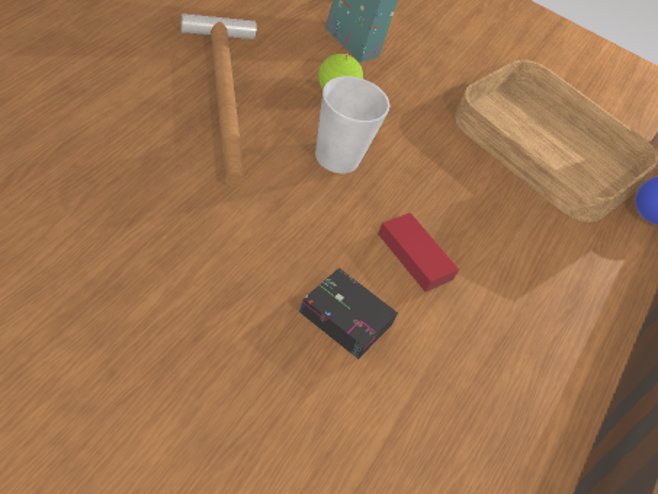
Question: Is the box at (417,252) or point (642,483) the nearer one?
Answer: Between the box at (417,252) and point (642,483), the one more in the foreground is point (642,483).

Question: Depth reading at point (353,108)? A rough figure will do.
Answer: By my estimate, point (353,108) is 46 in from the camera.

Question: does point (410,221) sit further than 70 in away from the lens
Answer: No

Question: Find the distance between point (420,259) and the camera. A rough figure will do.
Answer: The distance between the camera and point (420,259) comes out to 42 in.

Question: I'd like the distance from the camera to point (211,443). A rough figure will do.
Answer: Seen from the camera, point (211,443) lies at a depth of 34 in.

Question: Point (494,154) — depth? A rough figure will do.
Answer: The z-distance from the camera to point (494,154) is 49 in.

